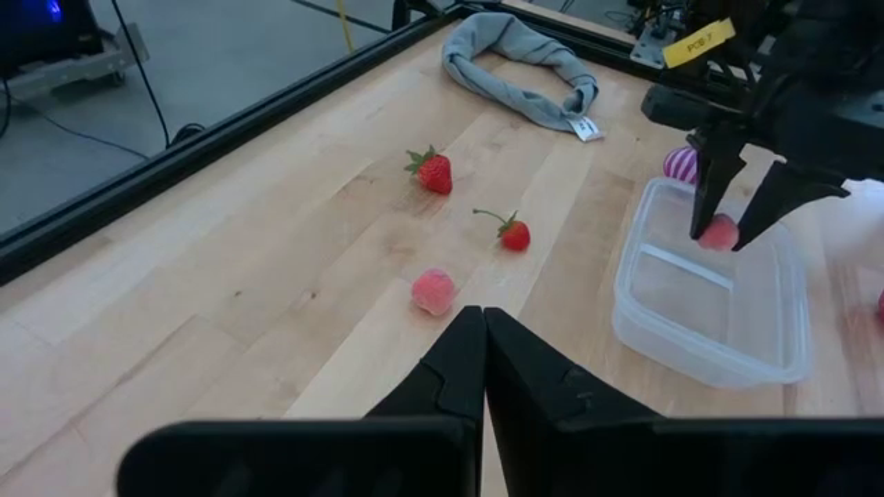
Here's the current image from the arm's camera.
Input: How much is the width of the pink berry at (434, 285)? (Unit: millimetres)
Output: 30
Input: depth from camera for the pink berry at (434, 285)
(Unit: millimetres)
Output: 314
